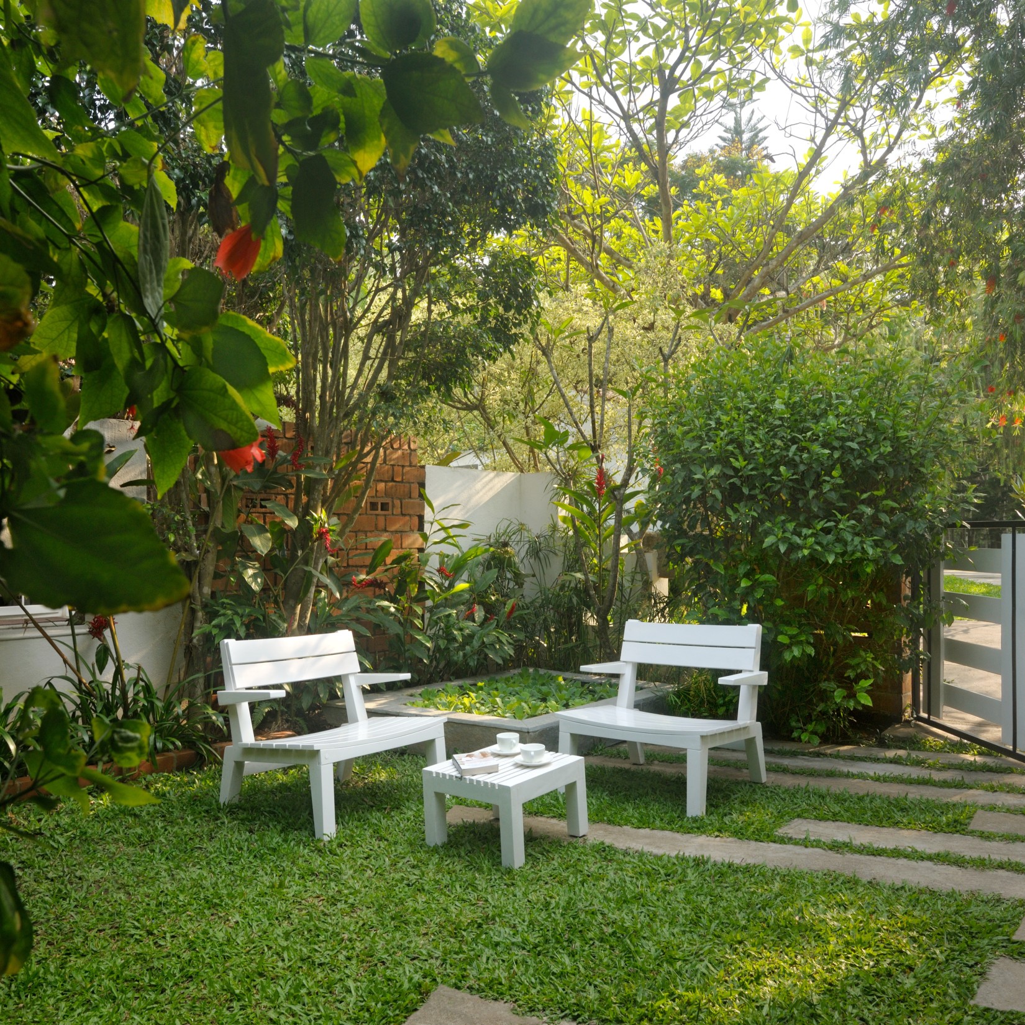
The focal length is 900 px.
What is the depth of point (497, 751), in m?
3.965
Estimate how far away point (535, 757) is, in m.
3.725
